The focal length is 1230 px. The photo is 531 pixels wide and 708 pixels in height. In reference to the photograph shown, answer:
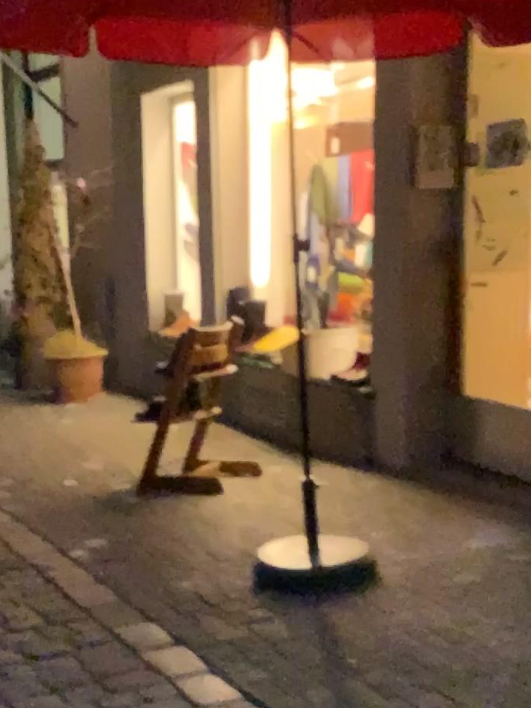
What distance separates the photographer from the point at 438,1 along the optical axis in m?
3.32

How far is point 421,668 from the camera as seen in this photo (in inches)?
131

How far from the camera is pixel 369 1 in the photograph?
3.27 m

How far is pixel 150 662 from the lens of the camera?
3497mm

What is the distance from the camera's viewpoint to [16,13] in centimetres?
375

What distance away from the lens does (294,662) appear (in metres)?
3.43
